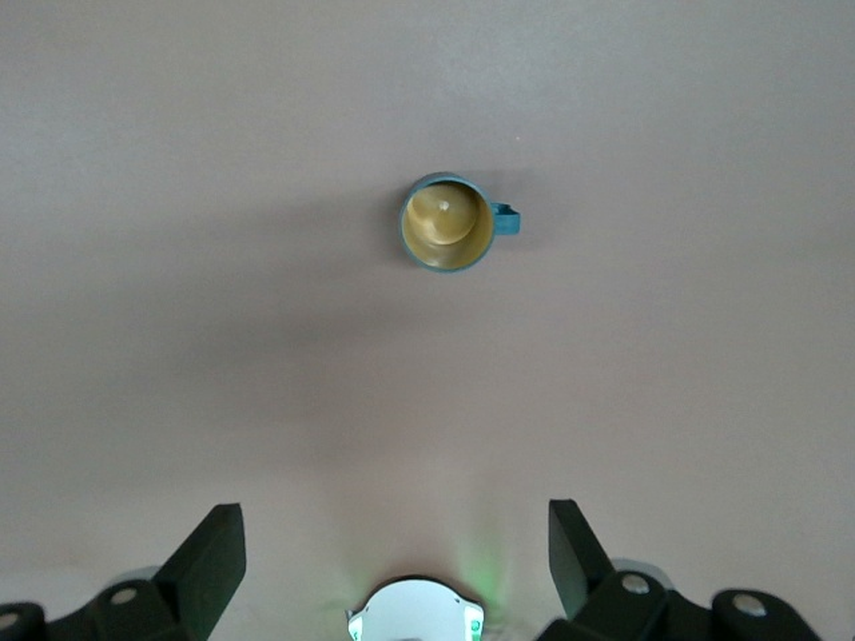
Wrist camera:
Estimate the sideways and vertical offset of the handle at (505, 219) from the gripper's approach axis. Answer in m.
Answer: right 0.079 metres, up 0.116 metres
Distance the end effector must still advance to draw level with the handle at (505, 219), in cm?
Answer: 30.5 centimetres
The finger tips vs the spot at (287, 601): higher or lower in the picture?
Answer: higher
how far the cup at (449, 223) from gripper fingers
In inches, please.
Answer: 15.4 inches
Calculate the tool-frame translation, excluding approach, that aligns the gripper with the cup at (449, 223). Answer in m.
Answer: right 0.033 metres, up 0.117 metres
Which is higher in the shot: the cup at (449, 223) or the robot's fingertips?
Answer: the cup at (449, 223)
